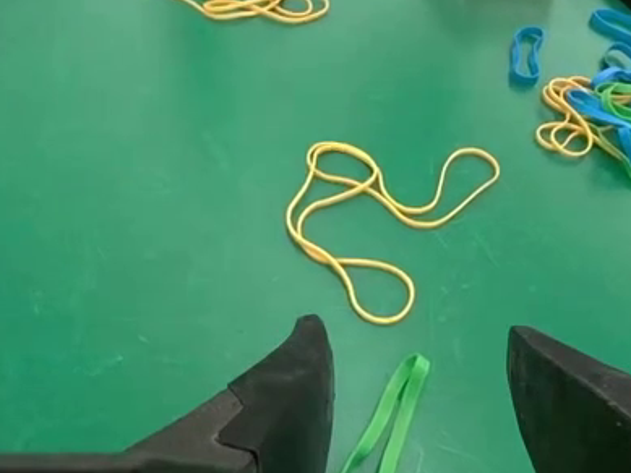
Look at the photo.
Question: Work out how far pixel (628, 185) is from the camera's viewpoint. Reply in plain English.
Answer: Its depth is about 32.3 cm.

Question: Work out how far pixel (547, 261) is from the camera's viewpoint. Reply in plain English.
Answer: Its depth is about 27.9 cm.

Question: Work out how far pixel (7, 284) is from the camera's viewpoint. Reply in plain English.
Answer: Its depth is about 25.1 cm.

